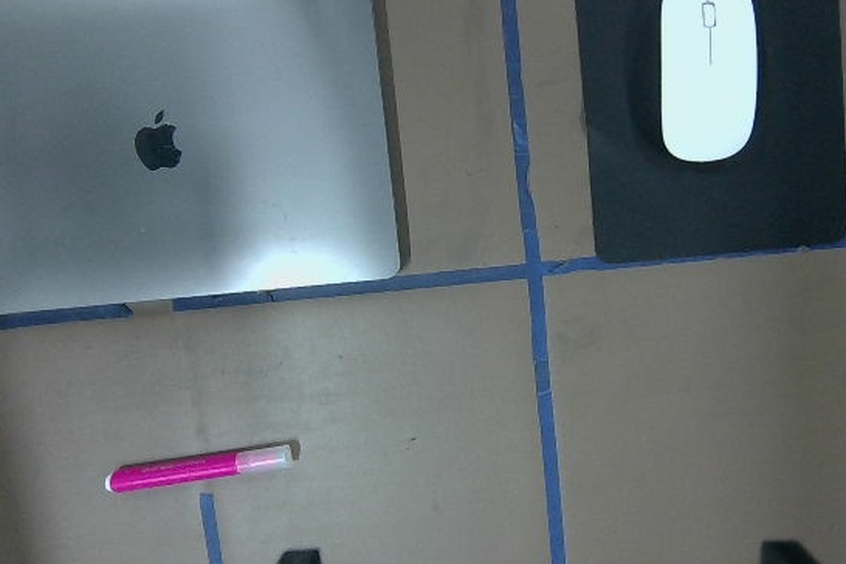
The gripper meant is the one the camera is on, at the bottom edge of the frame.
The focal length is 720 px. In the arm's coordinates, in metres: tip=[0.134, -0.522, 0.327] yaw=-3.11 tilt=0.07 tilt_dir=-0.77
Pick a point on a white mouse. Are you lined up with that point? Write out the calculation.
White mouse: at (708, 65)
Spot straight below the gripper: (527, 357)
Error right in the picture: about 0.115 m
Error up in the picture: about 0.181 m
Picture right, in the arm's axes = (cos(yaw), sin(yaw)) = (cos(-3.11), sin(-3.11)) = (-1.000, -0.032)
Picture up, in the arm's axes = (-sin(yaw), cos(yaw)) = (0.032, -1.000)
Move = error right * picture right + error up * picture up = 0.115 * (-1.000, -0.032) + 0.181 * (0.032, -1.000) = (-0.109, -0.185) m
Target = tip + move = (0.134, -0.522) + (-0.109, -0.185) = (0.025, -0.707) m
Length of the move = sqrt((-0.109)^2 + (-0.185)^2) = 0.215 m
Lined up (within 0.02 m)? 0.215 >= 0.02, so no
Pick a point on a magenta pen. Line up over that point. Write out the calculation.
Magenta pen: at (161, 473)
Spot straight below the gripper: (527, 357)
Error right in the picture: about -0.260 m
Error up in the picture: about -0.078 m
Picture right, in the arm's axes = (cos(yaw), sin(yaw)) = (cos(-3.11), sin(-3.11)) = (-1.000, -0.032)
Picture up, in the arm's axes = (-sin(yaw), cos(yaw)) = (0.032, -1.000)
Move = error right * picture right + error up * picture up = -0.260 * (-1.000, -0.032) + (-0.078) * (0.032, -1.000) = (0.258, 0.086) m
Target = tip + move = (0.134, -0.522) + (0.258, 0.086) = (0.392, -0.436) m
Length of the move = sqrt(0.258^2 + 0.086^2) = 0.272 m
Lined up before the move (within 0.02 m)? 0.272 >= 0.02, so no
